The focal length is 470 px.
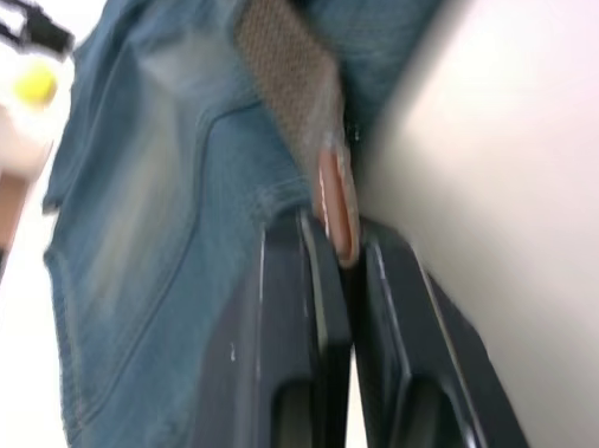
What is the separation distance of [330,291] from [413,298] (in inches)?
0.45

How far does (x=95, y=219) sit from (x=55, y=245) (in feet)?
0.257

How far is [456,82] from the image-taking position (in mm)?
115

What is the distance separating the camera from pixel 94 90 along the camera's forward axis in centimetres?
38.9

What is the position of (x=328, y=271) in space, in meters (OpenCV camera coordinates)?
(0.004, 0.007, 0.068)

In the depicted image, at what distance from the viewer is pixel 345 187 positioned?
0.084m

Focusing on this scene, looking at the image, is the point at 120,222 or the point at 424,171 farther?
the point at 120,222

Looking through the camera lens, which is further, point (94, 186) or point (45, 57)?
point (45, 57)

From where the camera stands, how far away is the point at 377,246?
0.233ft

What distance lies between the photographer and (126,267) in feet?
0.879

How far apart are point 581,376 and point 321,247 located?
2.25 inches

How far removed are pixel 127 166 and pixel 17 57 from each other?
0.606 m

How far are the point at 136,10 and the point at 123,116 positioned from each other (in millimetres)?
81

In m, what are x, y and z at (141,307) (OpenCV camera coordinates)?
(-0.079, 0.042, 0.237)

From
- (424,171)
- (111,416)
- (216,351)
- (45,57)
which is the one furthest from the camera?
(45,57)

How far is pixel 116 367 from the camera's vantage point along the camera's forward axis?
0.239 m

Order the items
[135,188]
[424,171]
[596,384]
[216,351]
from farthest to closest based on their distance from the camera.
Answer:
[135,188] → [424,171] → [596,384] → [216,351]

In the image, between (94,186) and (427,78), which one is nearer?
(427,78)

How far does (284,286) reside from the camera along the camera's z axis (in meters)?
0.064

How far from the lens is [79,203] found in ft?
1.205

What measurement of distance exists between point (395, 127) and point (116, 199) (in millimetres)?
242

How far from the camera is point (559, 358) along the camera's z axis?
0.088 metres

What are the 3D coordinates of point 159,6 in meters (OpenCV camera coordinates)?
(-0.099, -0.153, 0.320)
